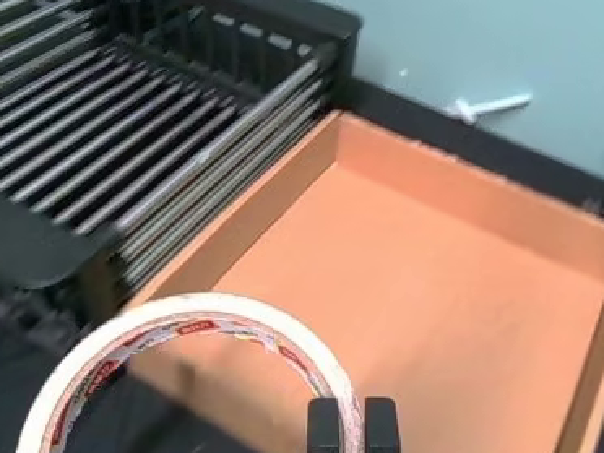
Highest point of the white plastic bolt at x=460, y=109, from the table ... 31 millimetres
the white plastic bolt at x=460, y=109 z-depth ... 477 millimetres
